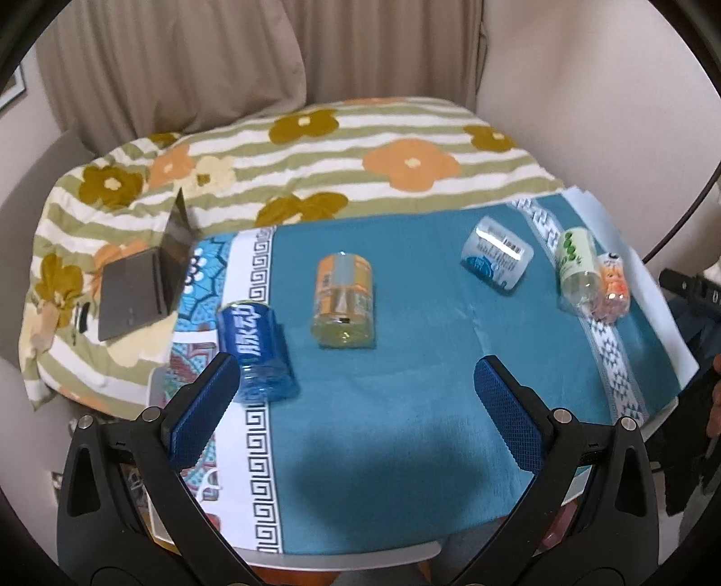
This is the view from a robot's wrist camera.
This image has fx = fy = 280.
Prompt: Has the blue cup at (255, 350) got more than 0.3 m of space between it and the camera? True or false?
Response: False.

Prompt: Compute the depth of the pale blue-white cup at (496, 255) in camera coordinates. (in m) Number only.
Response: 0.287

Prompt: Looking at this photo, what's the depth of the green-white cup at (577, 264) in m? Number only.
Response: 0.271

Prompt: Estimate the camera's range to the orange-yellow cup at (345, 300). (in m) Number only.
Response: 0.251

